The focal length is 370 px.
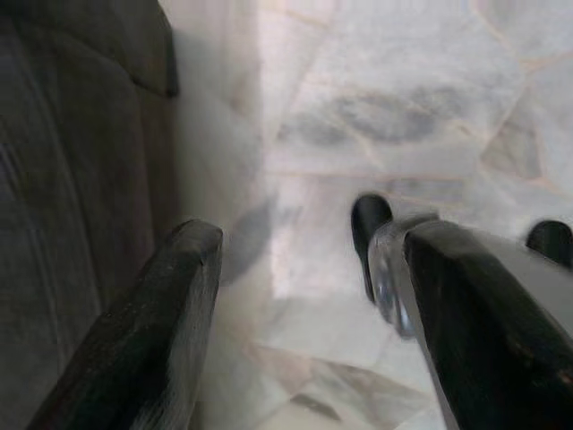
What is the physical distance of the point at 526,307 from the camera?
0.062 m

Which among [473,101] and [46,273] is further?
[473,101]

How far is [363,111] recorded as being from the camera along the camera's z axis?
0.614 m

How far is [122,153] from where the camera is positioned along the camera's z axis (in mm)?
369

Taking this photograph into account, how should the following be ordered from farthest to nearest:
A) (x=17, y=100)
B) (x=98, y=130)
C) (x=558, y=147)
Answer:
(x=558, y=147) > (x=98, y=130) > (x=17, y=100)

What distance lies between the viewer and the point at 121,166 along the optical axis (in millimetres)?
366

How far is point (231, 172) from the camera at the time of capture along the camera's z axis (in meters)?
0.659

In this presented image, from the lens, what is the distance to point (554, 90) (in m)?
0.574

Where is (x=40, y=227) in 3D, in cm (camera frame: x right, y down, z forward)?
(-19.3, 1.1, 27.9)

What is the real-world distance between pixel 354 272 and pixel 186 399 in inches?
23.21

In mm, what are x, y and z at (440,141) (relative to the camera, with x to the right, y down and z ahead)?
(248, -119, 601)

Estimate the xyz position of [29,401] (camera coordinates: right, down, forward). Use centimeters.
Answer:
(-20.3, 14.6, 28.2)

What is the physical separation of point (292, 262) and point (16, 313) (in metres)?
0.437

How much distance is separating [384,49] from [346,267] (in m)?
0.373

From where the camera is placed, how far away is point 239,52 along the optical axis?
2.088 ft

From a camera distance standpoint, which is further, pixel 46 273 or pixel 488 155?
pixel 488 155

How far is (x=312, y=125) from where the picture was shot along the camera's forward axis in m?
0.629

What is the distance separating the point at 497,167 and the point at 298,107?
1.128 ft

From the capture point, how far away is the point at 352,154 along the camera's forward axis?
623 mm

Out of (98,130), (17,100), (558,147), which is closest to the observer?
(17,100)

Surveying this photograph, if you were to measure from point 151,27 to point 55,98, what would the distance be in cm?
26.6

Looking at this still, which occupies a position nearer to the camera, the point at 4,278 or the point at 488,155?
the point at 4,278

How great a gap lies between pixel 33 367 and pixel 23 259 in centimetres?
8.6
